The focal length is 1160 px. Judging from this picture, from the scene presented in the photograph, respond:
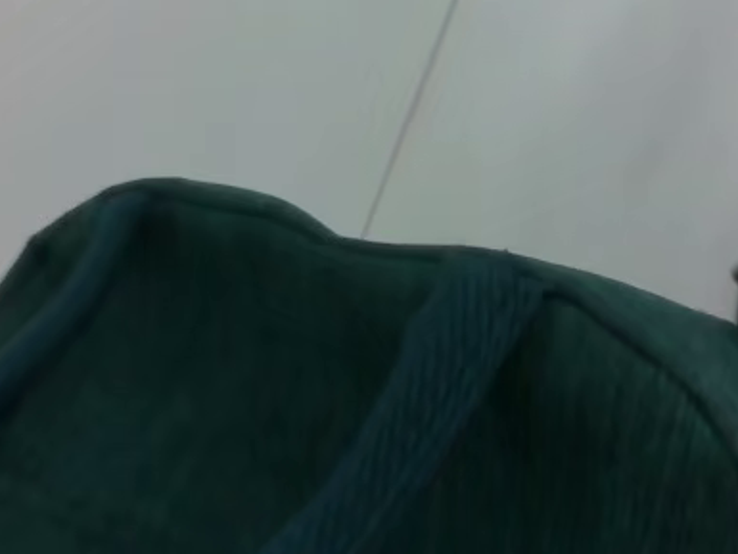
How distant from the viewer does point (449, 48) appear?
0.679m

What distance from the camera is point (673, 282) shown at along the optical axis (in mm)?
1042

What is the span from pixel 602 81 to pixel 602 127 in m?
0.037

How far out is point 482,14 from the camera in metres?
0.693

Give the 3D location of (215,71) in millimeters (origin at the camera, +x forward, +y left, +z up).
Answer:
(545, 72, 97)

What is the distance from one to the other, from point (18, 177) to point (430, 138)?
0.283 meters

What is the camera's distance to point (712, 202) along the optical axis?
3.438 ft

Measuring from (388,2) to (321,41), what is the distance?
0.053m

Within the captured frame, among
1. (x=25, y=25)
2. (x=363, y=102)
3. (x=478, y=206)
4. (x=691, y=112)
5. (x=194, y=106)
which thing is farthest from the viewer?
(x=691, y=112)

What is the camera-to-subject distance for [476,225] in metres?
0.765

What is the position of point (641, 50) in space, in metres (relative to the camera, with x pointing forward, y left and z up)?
(0.859, -0.200, 0.167)

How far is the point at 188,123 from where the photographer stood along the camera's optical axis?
544 millimetres

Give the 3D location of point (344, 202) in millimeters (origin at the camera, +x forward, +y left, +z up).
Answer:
(653, 14, 42)

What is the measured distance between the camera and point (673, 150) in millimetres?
954

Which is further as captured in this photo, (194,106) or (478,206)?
(478,206)

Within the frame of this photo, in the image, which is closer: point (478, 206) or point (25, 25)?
point (25, 25)

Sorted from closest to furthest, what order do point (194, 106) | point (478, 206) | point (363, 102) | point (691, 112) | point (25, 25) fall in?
point (25, 25) < point (194, 106) < point (363, 102) < point (478, 206) < point (691, 112)

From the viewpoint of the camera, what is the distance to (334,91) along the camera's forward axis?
61.4 cm

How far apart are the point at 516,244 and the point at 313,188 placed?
22.8 cm

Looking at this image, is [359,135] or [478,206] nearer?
[359,135]

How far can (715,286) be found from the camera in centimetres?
112.2

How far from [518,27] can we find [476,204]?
11.5 cm

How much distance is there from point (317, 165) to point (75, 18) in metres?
0.181
